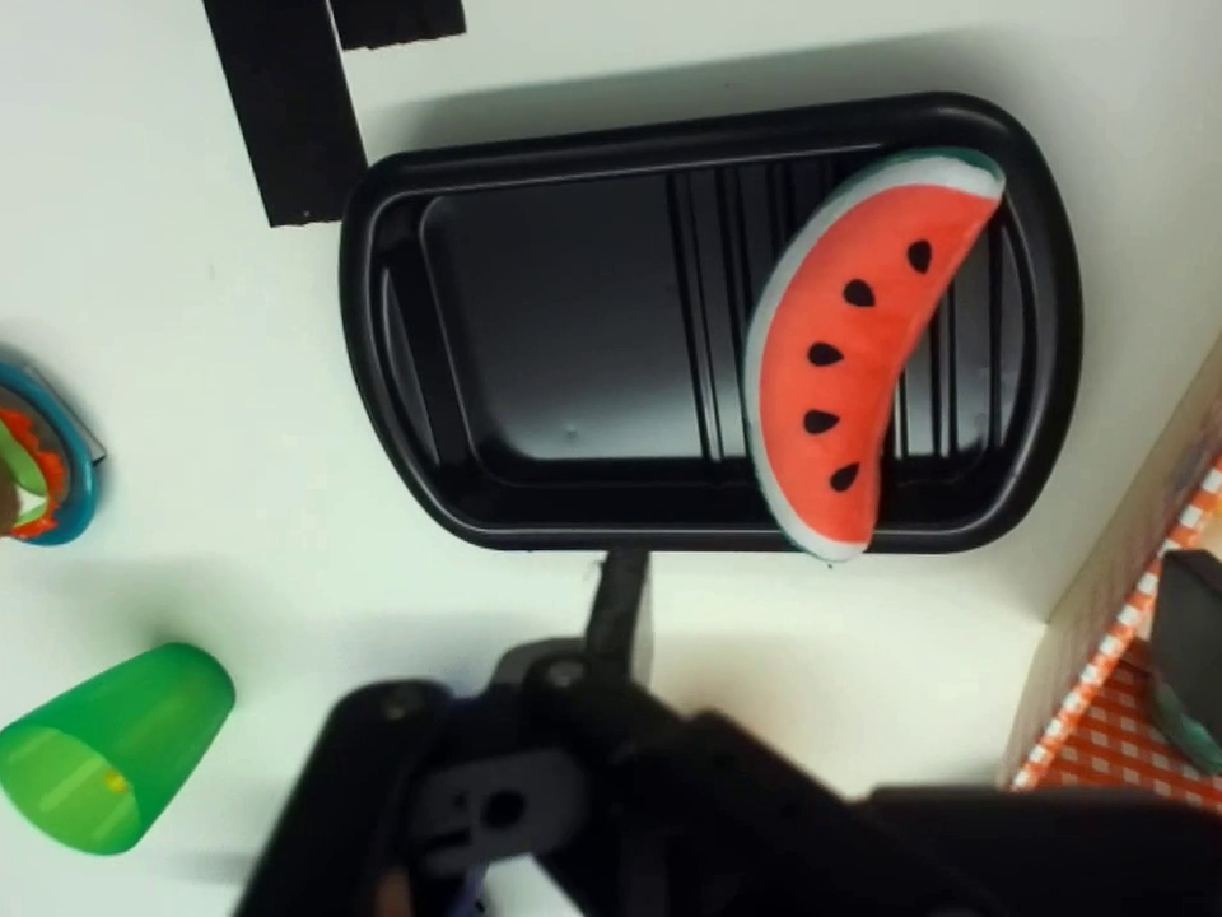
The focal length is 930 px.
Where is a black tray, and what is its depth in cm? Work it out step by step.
Pixel: (558, 259)
Endpoints: (691, 123), (739, 548)
Size in the image = √((739 - 691)² + (548 - 123)²) = 428 px
True size ≈ 15.0 cm
Depth = focal length × true size / size in the image = 930 × 15.0 / 428 = 32.6 cm
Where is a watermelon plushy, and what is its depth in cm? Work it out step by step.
Pixel: (881, 246)
Endpoints: (776, 519), (917, 151)
Size in the image = √((917 - 776)² + (519 - 151)²) = 394 px
True size ≈ 12.5 cm
Depth = focal length × true size / size in the image = 930 × 12.5 / 394 = 29.5 cm
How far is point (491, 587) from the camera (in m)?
0.422
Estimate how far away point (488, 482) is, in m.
0.385
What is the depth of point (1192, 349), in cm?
30.8
